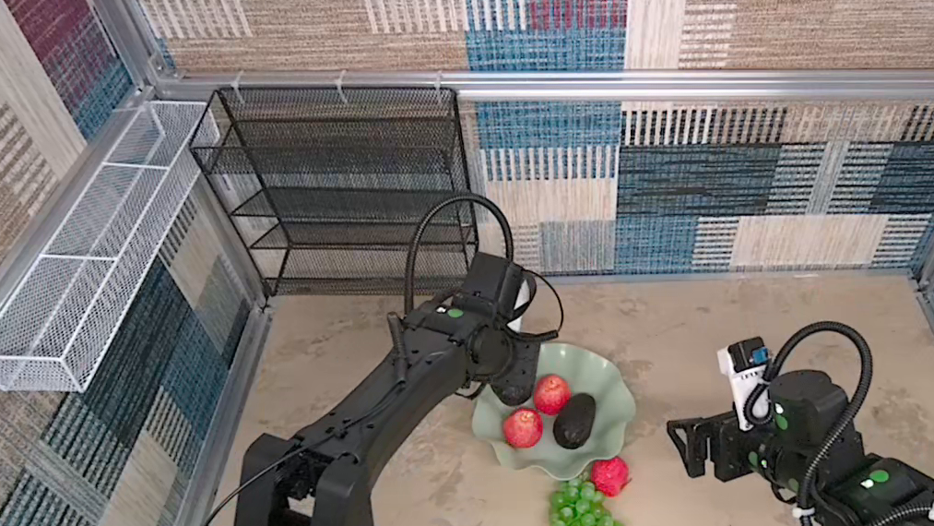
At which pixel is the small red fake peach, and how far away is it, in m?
(610, 476), 0.937 m
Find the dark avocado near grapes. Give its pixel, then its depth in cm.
(573, 424), 98.9 cm
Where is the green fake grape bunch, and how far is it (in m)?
(579, 516), 0.903 m
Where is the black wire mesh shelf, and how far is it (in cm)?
(330, 189), 112.6 cm
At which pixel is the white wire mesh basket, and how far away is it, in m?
(51, 336), 0.712 m
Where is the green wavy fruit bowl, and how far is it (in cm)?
(585, 372), 104.7 cm
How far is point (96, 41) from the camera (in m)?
0.86
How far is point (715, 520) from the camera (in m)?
0.94
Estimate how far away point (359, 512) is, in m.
0.52
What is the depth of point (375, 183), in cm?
111.9
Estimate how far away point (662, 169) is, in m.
1.11
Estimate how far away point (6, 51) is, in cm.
71.9
